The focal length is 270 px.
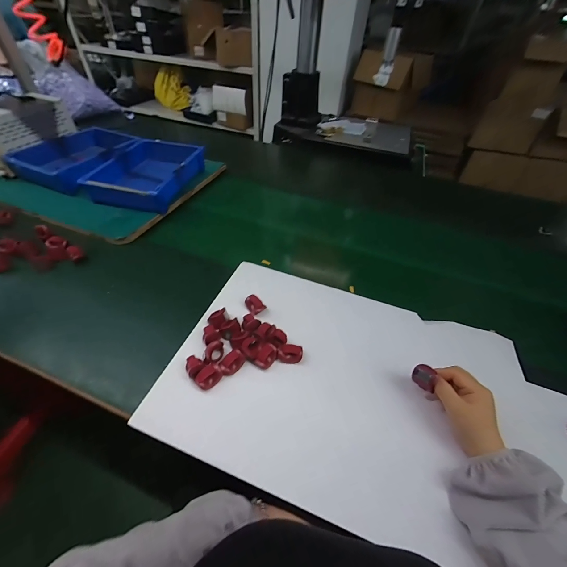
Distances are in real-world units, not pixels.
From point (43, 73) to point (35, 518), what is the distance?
5.313 feet

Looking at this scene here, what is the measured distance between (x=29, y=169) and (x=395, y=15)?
129.9cm

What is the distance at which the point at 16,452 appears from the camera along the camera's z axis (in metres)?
0.846

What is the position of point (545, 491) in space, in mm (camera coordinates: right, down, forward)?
(296, 235, 305)

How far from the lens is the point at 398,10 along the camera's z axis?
97.0 centimetres

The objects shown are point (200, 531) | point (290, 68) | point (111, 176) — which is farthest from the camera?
point (290, 68)

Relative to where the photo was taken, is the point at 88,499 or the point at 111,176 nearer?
the point at 111,176

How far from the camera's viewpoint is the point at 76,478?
946 millimetres

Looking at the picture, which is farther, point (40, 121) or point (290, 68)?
point (290, 68)

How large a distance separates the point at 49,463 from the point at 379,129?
173.9 centimetres

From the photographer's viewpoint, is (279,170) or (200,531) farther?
(279,170)

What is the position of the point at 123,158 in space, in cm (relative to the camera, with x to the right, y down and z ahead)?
(-46.9, -36.6, 79.3)

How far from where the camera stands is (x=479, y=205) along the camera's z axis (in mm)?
1009

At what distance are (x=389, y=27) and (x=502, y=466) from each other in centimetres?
135.2

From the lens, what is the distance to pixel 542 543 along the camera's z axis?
27.0cm

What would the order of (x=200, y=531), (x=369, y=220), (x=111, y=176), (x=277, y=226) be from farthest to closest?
(x=277, y=226)
(x=369, y=220)
(x=111, y=176)
(x=200, y=531)

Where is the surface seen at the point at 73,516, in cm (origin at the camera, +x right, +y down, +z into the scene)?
(-70.3, 78.2, 90.7)

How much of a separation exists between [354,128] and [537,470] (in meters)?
1.212

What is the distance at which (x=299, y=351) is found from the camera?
1.488 ft

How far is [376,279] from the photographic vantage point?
1.488 metres

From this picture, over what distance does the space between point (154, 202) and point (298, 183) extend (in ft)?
3.242

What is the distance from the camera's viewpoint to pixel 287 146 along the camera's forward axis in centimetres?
134.1

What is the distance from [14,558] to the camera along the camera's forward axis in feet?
2.552
